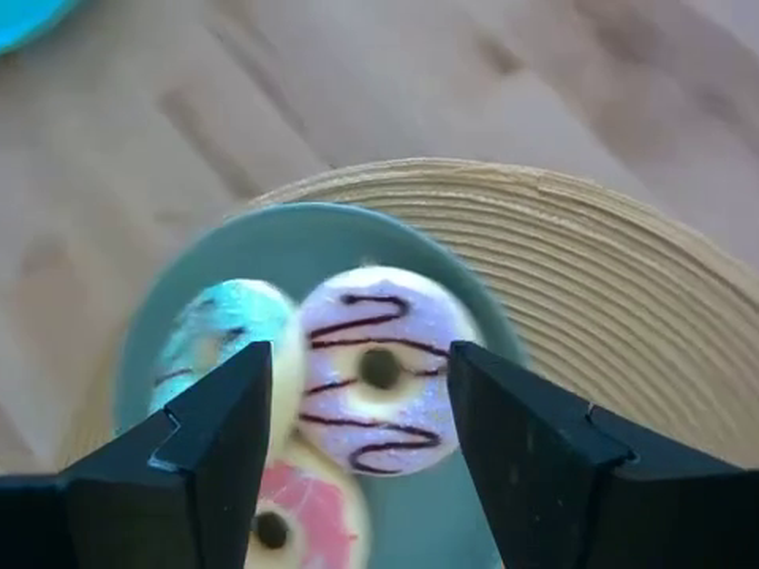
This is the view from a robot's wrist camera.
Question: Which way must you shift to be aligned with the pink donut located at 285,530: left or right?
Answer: left

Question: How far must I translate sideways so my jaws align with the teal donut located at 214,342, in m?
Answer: left 0.052m

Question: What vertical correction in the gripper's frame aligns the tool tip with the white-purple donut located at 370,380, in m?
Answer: down 0.053m

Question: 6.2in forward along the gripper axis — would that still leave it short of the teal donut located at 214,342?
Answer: no

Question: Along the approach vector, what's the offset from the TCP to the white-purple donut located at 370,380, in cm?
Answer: 8.5cm

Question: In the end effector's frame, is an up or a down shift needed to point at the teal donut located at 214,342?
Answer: down

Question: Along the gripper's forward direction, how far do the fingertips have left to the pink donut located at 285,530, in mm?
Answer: 65mm

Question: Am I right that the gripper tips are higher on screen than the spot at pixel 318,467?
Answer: yes

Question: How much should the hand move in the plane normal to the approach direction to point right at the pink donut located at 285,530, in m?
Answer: left 0.026m, then down 0.112m

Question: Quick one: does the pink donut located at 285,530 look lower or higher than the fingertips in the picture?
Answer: lower

